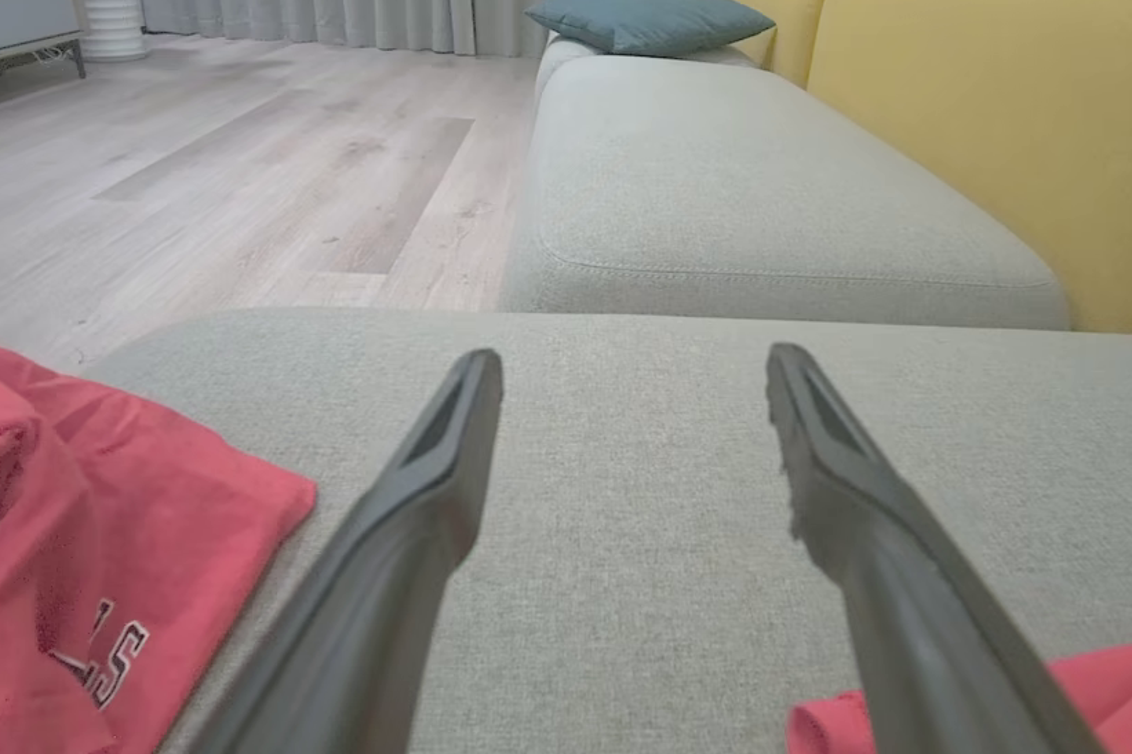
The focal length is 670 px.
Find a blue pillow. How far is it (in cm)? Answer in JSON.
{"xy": [633, 19], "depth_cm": 158.5}
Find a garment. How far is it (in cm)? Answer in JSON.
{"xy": [14, 530], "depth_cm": 17.0}
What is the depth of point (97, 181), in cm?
155.5
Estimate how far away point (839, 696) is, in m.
0.209
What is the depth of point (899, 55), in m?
1.141
